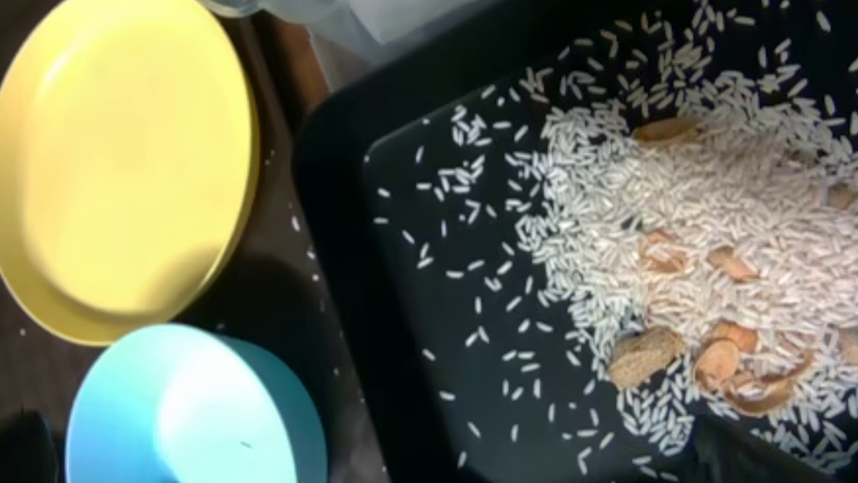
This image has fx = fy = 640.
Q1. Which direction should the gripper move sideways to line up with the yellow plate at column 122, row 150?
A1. left

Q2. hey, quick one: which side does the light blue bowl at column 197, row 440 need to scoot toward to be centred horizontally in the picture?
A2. right

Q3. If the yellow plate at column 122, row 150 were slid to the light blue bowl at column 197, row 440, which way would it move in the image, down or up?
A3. down

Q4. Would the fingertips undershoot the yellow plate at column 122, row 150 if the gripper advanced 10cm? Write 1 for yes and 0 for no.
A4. 1

